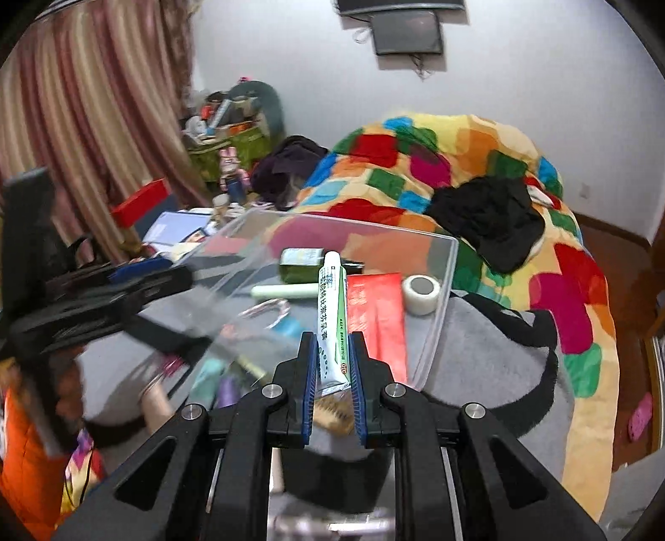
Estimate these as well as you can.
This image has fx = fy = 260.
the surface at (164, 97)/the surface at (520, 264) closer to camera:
the surface at (520, 264)
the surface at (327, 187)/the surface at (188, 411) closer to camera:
the surface at (188, 411)
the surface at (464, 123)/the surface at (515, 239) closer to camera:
the surface at (515, 239)
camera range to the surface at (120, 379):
20.7 centimetres
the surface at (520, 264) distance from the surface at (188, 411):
57.4 centimetres
